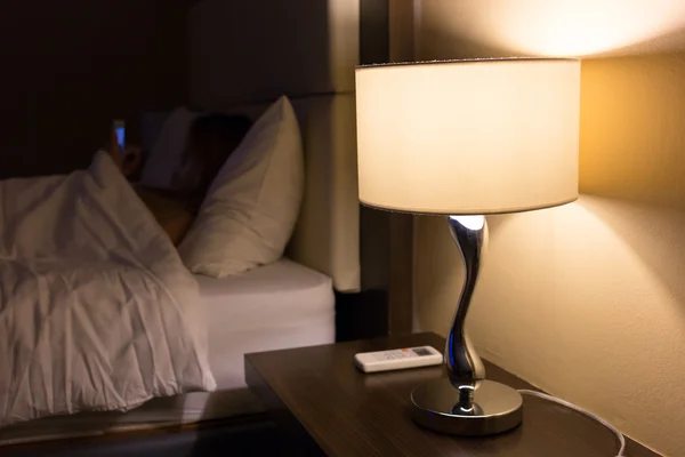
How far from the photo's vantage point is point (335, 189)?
200 cm

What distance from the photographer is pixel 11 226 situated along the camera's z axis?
6.73 ft

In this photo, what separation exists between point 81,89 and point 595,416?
12.2 feet

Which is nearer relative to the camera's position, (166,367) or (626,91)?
(626,91)

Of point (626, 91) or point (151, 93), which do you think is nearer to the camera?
point (626, 91)

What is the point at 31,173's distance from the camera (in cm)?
432

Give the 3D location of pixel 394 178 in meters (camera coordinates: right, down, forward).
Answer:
(0.07, -0.07, 1.17)

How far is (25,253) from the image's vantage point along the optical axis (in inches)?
78.6

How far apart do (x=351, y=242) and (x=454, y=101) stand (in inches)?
37.5

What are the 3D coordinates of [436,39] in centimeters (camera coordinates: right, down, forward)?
(20, -40, 173)

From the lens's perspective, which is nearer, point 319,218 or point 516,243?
point 516,243

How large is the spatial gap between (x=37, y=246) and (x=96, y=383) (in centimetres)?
56

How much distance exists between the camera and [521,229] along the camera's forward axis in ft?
4.80

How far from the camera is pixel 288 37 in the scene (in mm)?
2295

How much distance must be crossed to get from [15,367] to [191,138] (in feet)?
3.28

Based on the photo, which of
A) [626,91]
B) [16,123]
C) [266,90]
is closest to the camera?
[626,91]

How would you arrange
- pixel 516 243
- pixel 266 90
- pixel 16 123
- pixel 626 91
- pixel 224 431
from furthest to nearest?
1. pixel 16 123
2. pixel 266 90
3. pixel 224 431
4. pixel 516 243
5. pixel 626 91

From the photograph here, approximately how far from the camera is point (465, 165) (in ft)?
3.63

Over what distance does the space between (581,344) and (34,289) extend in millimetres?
1092

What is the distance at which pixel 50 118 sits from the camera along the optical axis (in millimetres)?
4316

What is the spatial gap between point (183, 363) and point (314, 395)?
42 cm

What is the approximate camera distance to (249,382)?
5.17ft

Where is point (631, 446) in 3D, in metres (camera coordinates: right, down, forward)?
(0.42, 0.31, 1.17)
